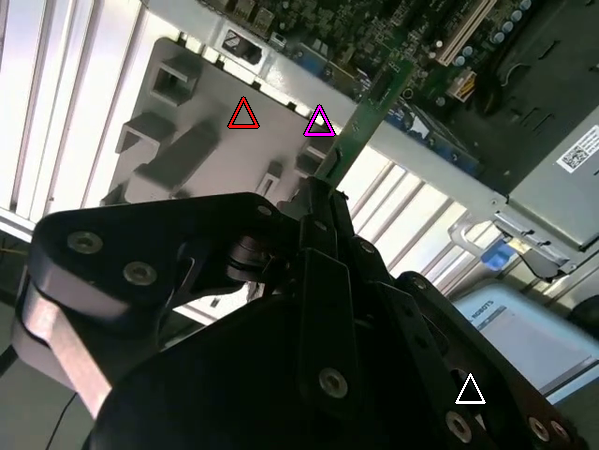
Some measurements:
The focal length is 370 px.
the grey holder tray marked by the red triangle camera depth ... 36.8 centimetres
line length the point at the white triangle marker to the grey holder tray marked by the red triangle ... 32.6 centimetres
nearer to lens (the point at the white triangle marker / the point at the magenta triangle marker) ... The point at the white triangle marker
